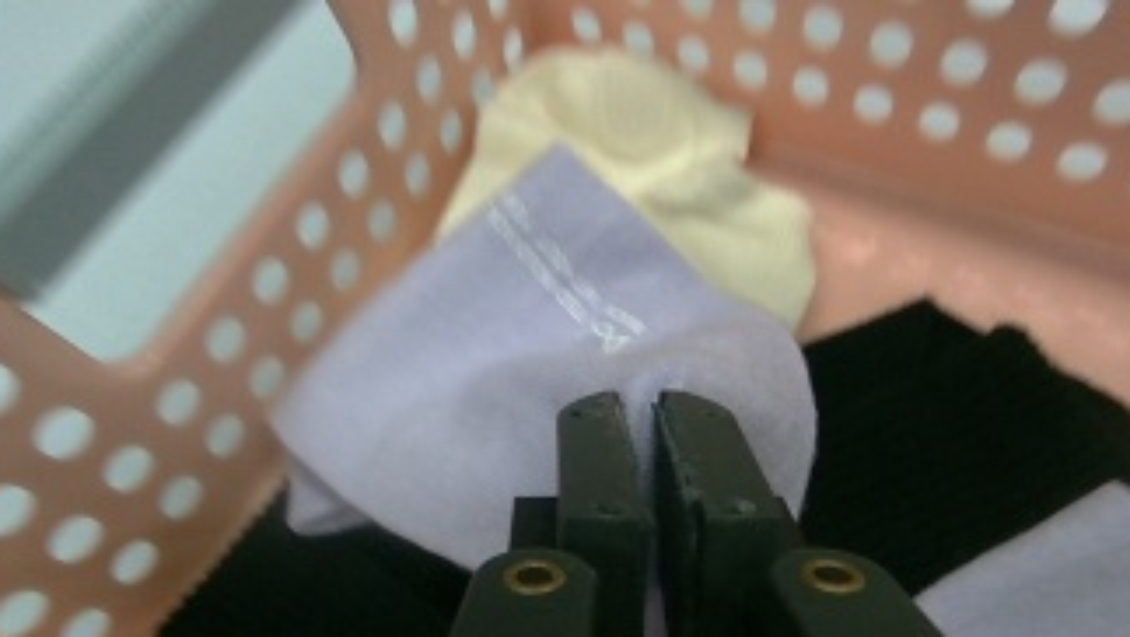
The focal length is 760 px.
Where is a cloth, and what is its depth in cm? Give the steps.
Pixel: (599, 99)
Opposite edges: (478, 128), (810, 214)
Size in the image = √((810 − 478)² + (214 − 128)²) = 343 px
True size ≈ 8.2 cm
Distance = focal length × true size / size in the image = 760 × 8.2 / 343 = 18.2 cm
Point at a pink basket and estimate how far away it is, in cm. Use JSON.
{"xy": [1051, 155], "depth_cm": 15.9}
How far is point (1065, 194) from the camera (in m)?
0.164
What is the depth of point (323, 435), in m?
0.152
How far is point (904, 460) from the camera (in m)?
0.136
